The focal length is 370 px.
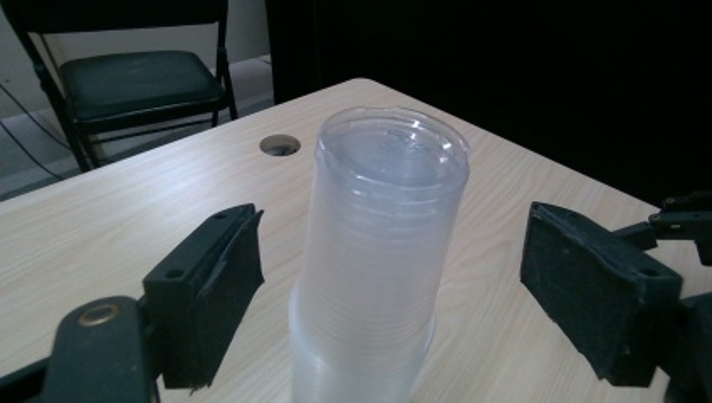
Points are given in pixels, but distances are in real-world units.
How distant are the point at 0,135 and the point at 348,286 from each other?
4.877 feet

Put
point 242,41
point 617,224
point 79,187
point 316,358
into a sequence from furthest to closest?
point 242,41 → point 617,224 → point 79,187 → point 316,358

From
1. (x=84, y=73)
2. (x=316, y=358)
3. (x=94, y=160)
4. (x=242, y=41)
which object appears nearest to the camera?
(x=316, y=358)

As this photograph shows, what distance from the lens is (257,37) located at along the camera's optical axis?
1683 mm

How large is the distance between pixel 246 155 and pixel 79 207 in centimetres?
16.6

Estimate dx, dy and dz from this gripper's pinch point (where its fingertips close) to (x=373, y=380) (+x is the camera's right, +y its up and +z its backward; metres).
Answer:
(-0.002, -0.070, -0.044)

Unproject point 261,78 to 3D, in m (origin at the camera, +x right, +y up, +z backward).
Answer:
(-0.486, 0.632, -1.856)

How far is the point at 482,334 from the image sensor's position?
278 millimetres

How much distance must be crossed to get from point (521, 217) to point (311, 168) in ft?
0.771

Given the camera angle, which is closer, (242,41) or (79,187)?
(79,187)

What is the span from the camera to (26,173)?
1.208m

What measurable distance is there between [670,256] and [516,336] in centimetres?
21.5

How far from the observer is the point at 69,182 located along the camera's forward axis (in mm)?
356

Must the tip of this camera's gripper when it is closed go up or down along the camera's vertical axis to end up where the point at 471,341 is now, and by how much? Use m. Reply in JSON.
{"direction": "down", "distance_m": 0.098}

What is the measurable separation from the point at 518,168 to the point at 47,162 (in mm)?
1484

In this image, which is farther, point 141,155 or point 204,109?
point 204,109

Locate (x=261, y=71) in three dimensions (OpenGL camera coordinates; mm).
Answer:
(-490, 672, -1872)

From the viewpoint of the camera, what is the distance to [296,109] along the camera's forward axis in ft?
1.693

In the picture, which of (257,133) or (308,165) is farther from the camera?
(257,133)

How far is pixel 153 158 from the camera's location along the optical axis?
1.311 feet

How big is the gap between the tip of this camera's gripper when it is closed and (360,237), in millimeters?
13

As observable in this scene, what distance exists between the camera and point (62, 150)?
1253mm

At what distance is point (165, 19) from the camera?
0.877 meters

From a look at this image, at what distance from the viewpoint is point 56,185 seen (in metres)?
0.350

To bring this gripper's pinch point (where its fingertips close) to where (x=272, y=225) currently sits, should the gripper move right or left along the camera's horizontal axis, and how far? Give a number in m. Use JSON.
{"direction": "left", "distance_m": 0.088}

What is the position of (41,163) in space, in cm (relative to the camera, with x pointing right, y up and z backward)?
(-106.9, 12.9, -122.6)

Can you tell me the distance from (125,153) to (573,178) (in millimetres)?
1450
